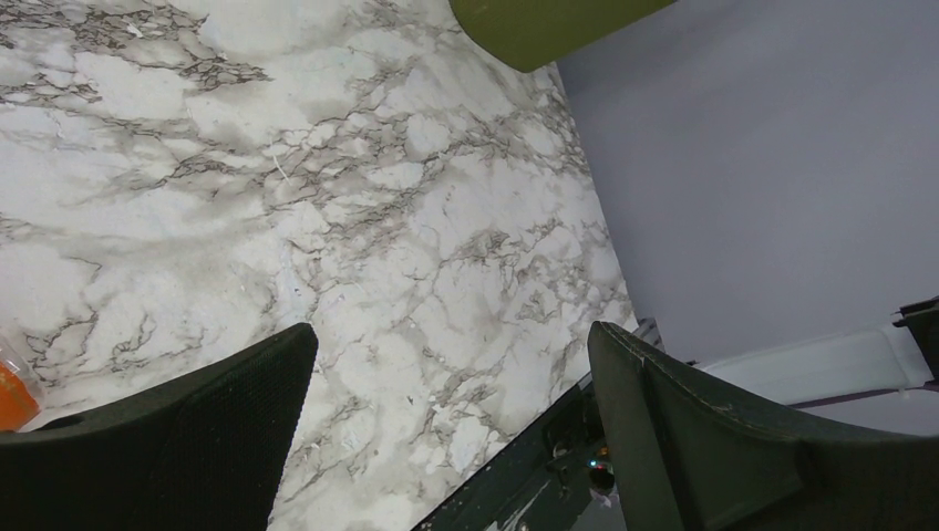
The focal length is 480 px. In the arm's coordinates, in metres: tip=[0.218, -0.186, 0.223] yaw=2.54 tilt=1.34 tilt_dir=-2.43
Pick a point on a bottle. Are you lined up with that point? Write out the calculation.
Bottle: at (21, 389)
Spot straight below the gripper: (192, 388)
Error right in the image ≈ -0.081 m
Error up in the image ≈ -0.012 m
Image right, in the arm's axes = (cos(yaw), sin(yaw)) = (cos(2.54), sin(2.54)) = (-0.824, 0.566)
Image up, in the arm's axes = (-sin(yaw), cos(yaw)) = (-0.566, -0.824)
Move = error right × image right + error up × image up = -0.081 × (-0.824, 0.566) + (-0.012) × (-0.566, -0.824) = (0.074, -0.036) m
Target = tip + move = (0.218, -0.186) + (0.074, -0.036) = (0.292, -0.222) m
Length of the move = √(0.074² + (-0.036)²) = 0.082 m
Lined up (within 0.02 m)? 0.082 ≥ 0.02, so no
